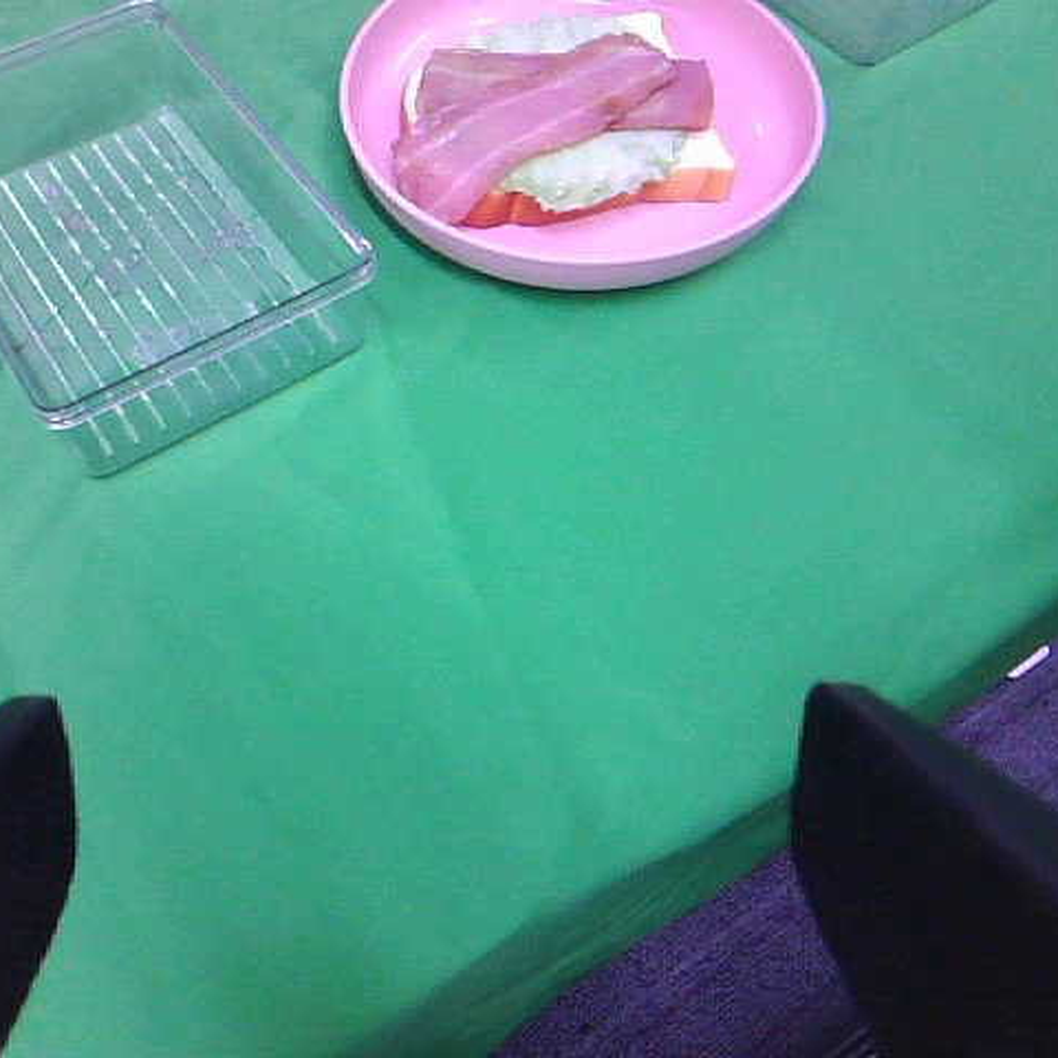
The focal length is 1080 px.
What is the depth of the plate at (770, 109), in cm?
45.7
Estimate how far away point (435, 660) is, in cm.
37.2
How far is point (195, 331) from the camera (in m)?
0.45
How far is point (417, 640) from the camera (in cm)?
37.6
